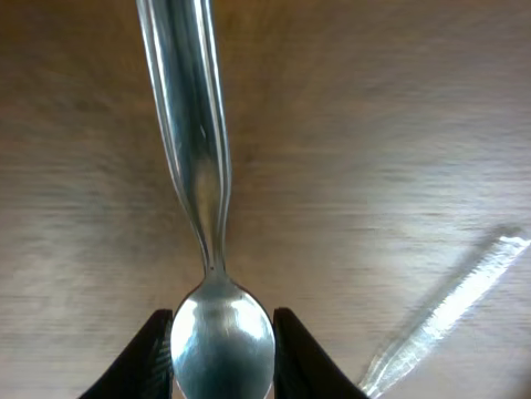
* **the utensil handle located at (175, 20) distance (gripper tips) (inches):** 3
